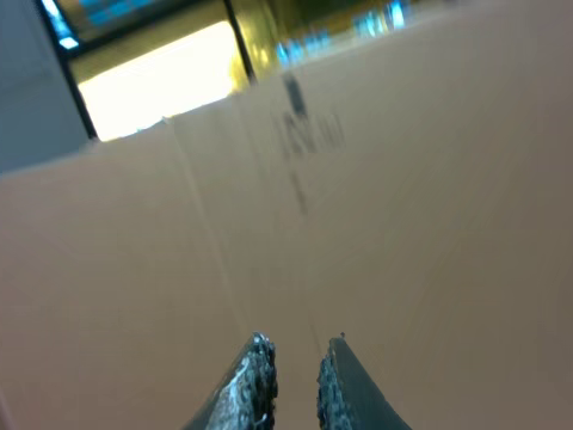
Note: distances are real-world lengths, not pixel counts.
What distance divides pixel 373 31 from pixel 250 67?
76.90 inches

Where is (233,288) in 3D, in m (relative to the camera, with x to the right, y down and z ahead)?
(-0.101, 0.141, 0.751)

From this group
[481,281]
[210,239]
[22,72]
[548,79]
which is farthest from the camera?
[22,72]

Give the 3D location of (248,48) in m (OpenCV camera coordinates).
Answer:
(-0.230, -1.034, 2.406)

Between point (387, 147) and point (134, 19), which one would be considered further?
point (134, 19)

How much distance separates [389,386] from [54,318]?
2.378 feet

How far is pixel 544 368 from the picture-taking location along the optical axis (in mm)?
635

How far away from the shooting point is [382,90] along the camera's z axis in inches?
24.09

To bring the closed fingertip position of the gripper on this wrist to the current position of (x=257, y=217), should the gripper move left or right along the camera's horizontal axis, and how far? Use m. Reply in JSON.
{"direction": "left", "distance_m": 0.056}

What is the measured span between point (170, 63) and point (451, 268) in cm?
242.4

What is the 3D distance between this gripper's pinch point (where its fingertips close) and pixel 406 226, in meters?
0.58

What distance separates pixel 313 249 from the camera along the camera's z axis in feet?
2.28

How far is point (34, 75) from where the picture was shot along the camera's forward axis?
266.9 cm

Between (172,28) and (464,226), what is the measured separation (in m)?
2.45

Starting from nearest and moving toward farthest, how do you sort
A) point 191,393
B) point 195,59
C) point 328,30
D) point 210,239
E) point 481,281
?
point 481,281
point 210,239
point 191,393
point 328,30
point 195,59

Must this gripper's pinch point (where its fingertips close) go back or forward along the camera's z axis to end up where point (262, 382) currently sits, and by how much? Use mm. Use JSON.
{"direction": "back", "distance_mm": 24}

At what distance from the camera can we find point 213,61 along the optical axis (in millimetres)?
2474

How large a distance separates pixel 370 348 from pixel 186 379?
0.39 m

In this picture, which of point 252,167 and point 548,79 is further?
point 252,167

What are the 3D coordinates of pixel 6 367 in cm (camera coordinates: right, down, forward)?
(-65.5, 35.8, 93.3)

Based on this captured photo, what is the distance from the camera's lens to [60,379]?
89.6 cm

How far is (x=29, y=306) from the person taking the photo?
880mm

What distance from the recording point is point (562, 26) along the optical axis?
1.739 feet

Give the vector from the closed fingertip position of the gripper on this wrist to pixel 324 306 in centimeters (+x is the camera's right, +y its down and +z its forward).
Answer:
(6.6, 13.4, 61.6)

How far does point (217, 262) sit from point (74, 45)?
2.64 metres

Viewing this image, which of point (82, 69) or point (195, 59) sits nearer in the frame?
point (195, 59)

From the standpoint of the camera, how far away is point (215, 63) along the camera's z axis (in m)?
2.47
